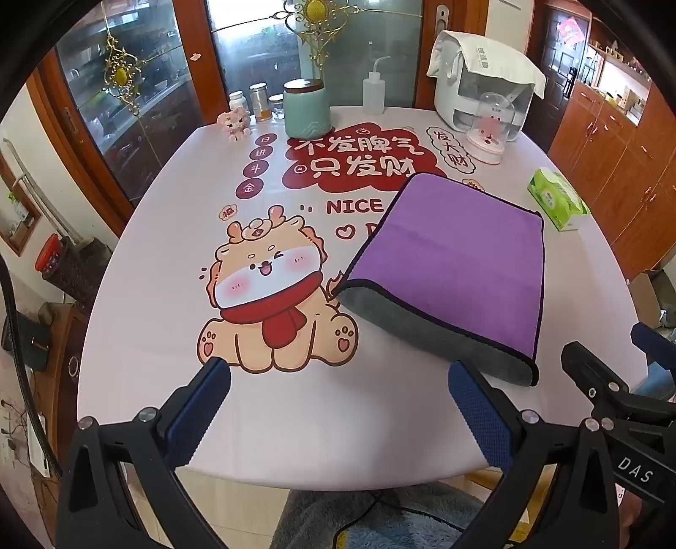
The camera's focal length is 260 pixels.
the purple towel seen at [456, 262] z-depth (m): 0.349
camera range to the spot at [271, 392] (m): 0.275
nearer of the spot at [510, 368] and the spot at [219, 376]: spot at [219, 376]
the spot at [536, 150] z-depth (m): 0.560
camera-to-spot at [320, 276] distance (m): 0.349
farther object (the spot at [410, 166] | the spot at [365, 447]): spot at [410, 166]
